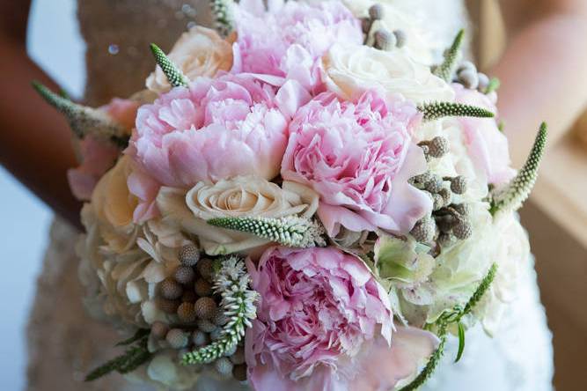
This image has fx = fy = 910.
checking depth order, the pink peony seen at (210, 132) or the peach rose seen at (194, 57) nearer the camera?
The pink peony.

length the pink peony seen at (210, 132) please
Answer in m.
Approx. 0.086 m.

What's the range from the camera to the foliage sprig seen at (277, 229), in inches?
Approx. 18.0 in.

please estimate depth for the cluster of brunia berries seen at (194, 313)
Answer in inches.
Approx. 19.6 in.

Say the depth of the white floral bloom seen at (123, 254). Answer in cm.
Approx. 52.5 cm.

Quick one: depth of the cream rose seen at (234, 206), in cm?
Approx. 47.8 cm.

